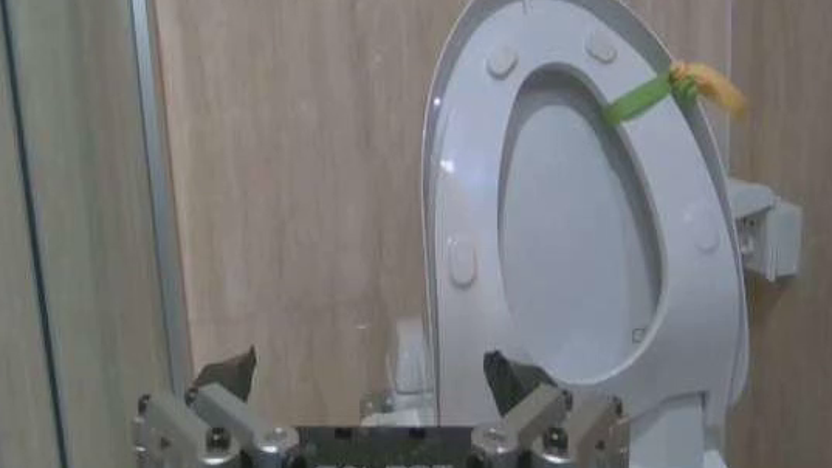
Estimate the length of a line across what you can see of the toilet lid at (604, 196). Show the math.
Actual span ≈ 36.7 cm
Opposite edges: (425, 206), (724, 190)
Span in pixels = √((724 − 425)² + (206 − 190)²) = 299 px
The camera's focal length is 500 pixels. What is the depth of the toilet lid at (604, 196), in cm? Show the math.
Distance = focal length × actual span ÷ span in pixels = 500 × 36.7 ÷ 299 = 61.4 cm
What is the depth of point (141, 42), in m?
0.84
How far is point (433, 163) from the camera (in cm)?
61.8
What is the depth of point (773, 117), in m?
0.87
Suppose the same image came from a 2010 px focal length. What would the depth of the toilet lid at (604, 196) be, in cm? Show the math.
Distance = focal length × actual span ÷ span in pixels = 2010 × 36.7 ÷ 299 = 246.7 cm
